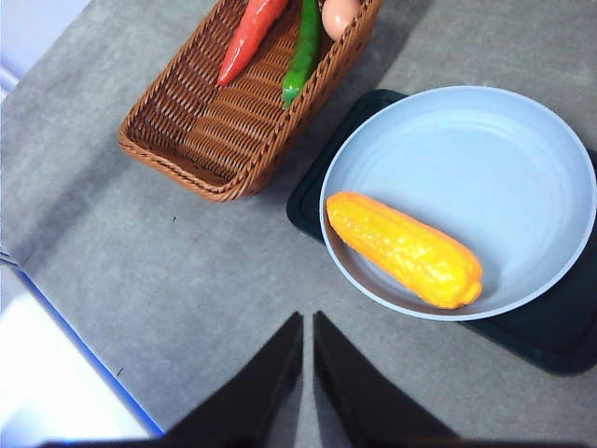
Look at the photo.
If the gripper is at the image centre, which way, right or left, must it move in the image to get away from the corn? left
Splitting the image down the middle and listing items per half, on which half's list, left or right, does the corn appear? right
